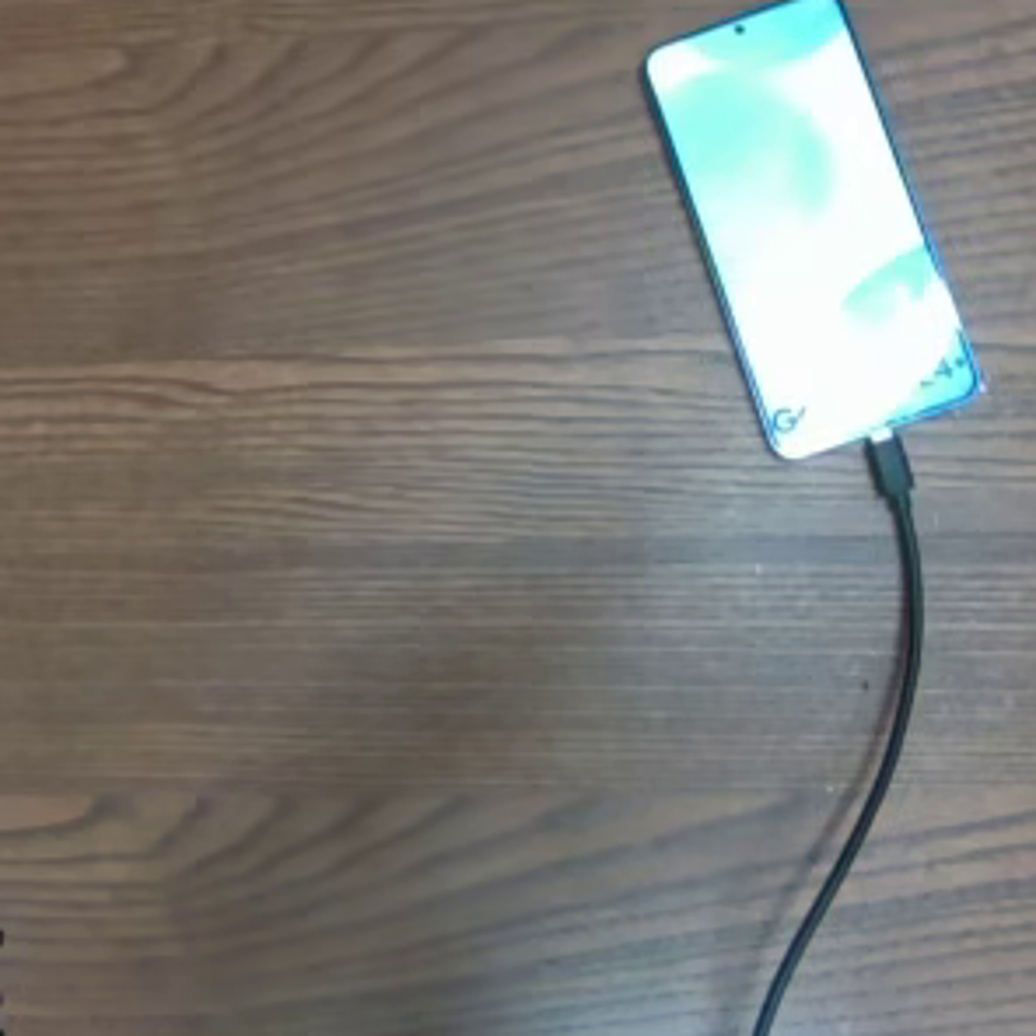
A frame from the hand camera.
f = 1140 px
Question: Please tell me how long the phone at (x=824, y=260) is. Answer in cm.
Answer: 15.5

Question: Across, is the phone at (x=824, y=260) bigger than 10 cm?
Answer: nope

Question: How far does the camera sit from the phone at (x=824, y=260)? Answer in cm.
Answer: 39.9

